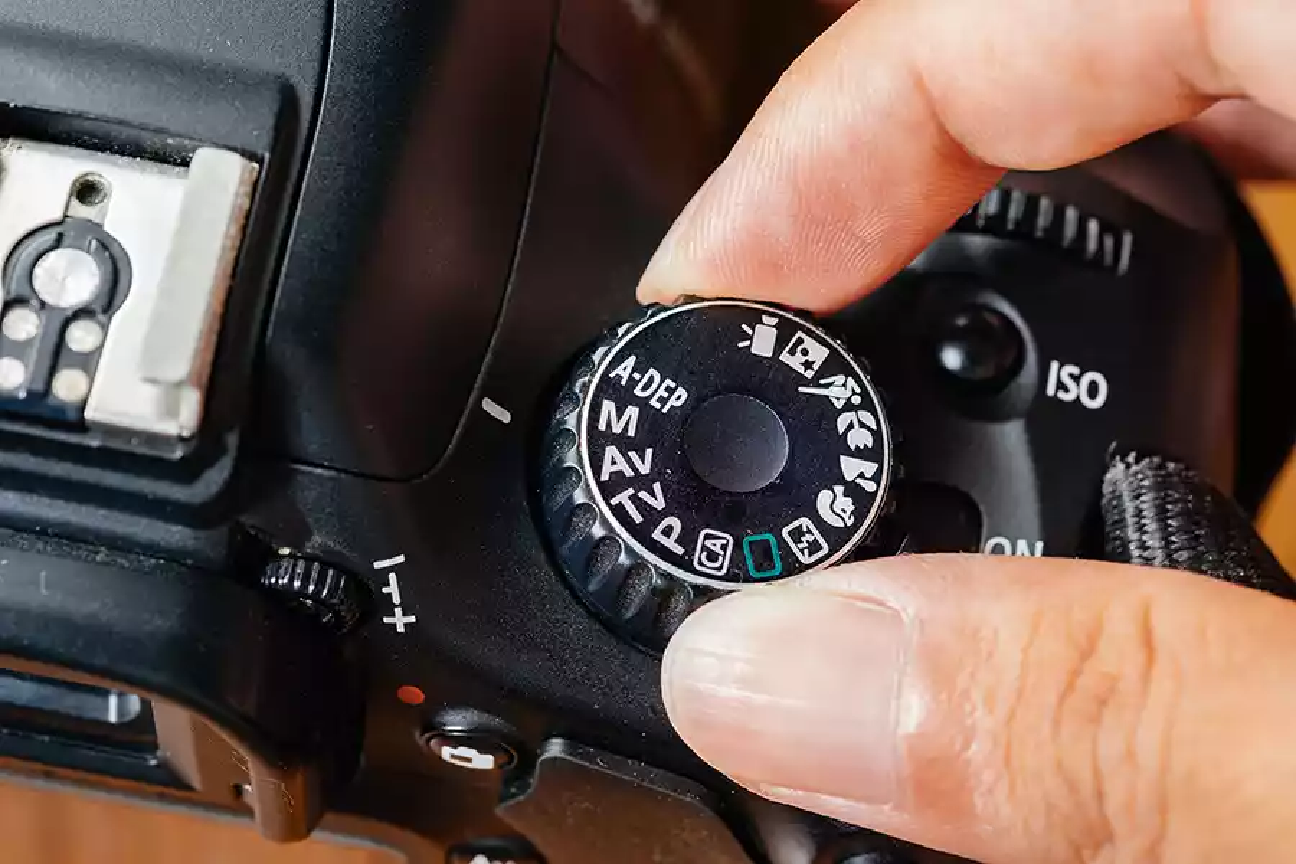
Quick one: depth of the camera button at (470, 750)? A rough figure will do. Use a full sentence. Looking through the camera, the camera button at (470, 750) is about 0.15 m away.
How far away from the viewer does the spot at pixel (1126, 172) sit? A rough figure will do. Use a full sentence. The camera sees the spot at pixel (1126, 172) at a depth of 0.17 m.
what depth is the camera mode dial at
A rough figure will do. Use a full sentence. Measured from the camera, the camera mode dial is 0.14 m away.
